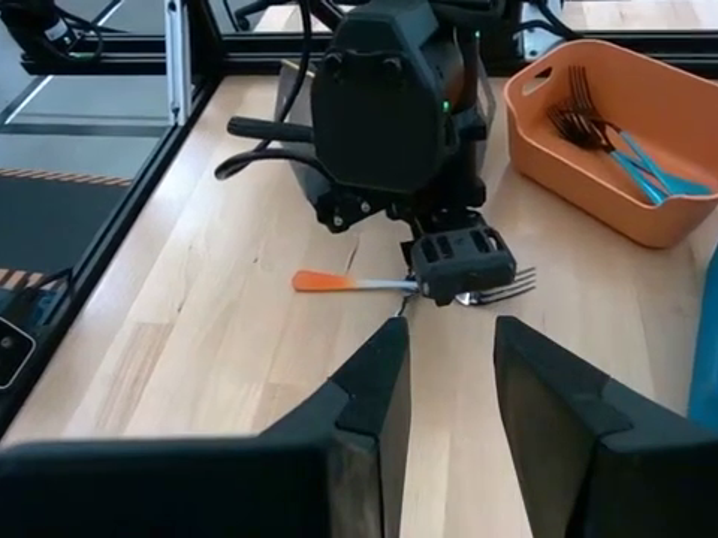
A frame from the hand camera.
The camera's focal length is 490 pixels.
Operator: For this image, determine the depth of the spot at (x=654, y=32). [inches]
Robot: 22.0
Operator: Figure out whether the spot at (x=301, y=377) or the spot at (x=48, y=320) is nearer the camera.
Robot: spot at (x=301, y=377)
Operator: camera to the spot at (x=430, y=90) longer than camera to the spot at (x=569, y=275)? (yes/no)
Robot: no
